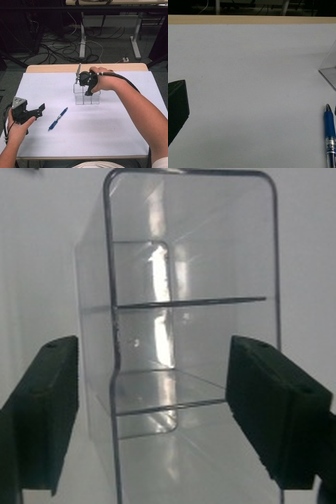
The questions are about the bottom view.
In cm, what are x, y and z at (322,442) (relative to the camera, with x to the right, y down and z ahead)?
(3.3, 2.3, 7.7)

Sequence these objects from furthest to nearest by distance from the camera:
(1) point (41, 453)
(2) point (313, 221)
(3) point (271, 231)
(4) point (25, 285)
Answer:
(2) point (313, 221)
(4) point (25, 285)
(3) point (271, 231)
(1) point (41, 453)

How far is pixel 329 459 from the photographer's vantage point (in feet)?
0.241

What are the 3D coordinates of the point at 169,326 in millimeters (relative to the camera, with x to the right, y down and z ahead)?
(0, -6, 221)

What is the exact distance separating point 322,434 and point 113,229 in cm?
16.7

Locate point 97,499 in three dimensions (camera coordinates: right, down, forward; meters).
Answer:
(-0.045, 0.104, 0.209)

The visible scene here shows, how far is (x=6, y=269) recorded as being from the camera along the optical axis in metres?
0.183

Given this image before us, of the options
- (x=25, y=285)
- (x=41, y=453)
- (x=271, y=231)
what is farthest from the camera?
(x=25, y=285)

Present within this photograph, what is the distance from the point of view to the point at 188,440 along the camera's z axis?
23.0 cm

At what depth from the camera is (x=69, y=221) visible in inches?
7.65

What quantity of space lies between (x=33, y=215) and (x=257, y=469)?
17.2 cm

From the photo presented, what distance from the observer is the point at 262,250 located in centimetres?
12.9

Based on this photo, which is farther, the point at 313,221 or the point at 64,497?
the point at 313,221

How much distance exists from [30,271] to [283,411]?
0.525 ft

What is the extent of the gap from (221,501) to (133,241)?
14.9 cm

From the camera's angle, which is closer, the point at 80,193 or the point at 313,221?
the point at 80,193

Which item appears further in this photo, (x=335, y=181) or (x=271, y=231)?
(x=335, y=181)

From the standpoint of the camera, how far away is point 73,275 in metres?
0.197

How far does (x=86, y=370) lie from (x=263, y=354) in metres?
0.131

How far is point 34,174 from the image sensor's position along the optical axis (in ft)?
0.611

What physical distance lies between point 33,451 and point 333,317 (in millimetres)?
251

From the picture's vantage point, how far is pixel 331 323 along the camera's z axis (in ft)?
0.873

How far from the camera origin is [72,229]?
0.195 m
